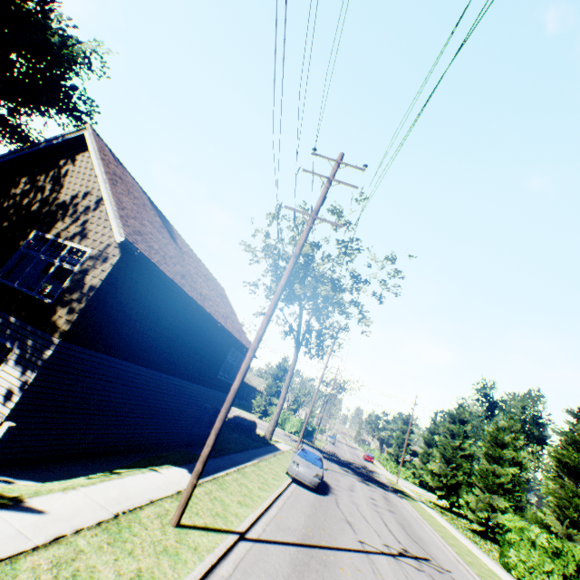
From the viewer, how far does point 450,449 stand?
3456 cm

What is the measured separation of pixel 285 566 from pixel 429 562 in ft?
29.8

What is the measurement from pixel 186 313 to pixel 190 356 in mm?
2766

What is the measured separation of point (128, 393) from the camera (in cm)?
1152

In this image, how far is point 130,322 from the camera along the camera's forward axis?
1059 centimetres

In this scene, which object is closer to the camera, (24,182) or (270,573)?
(270,573)

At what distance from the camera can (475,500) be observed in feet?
82.4

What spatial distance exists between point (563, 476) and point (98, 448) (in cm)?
3156

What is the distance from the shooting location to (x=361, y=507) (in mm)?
16422

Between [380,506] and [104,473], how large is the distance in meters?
18.1

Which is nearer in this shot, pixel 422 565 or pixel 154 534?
pixel 154 534

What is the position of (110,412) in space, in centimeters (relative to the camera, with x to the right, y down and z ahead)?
(-677, 462, 1091)

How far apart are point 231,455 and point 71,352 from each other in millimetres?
9791

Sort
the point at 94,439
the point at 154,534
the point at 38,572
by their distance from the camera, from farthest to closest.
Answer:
the point at 94,439
the point at 154,534
the point at 38,572

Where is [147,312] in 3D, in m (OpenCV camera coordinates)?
(-5.51, 0.86, 11.20)

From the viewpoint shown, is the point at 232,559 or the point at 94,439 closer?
the point at 232,559

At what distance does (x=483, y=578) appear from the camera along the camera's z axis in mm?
12758

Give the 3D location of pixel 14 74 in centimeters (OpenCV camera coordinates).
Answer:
(-2181, -1701, 2292)

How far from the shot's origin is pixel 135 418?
1234 centimetres

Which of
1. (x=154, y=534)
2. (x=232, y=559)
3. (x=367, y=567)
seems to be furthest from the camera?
(x=367, y=567)

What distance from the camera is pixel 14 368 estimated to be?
26.8ft

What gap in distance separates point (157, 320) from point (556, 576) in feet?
82.5

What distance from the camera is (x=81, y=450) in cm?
1017
